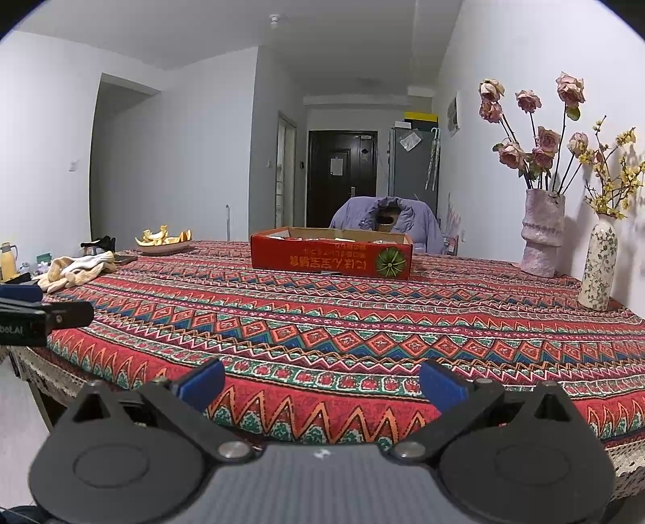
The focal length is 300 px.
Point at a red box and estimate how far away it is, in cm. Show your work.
Location: (307, 250)
Edge pixels: (250, 244), (411, 257)
Apparent size = √((411 − 250)² + (257 − 244)²) = 162 px
True size ≈ 32.3 cm
Distance = focal length × true size ÷ apparent size = 300 × 32.3 ÷ 162 = 59.8 cm
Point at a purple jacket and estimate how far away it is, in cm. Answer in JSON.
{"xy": [359, 211], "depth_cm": 151.3}
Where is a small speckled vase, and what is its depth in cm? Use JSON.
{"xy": [543, 231], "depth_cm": 63.3}
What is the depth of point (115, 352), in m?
0.248
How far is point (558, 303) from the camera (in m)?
0.438
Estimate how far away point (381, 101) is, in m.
4.037
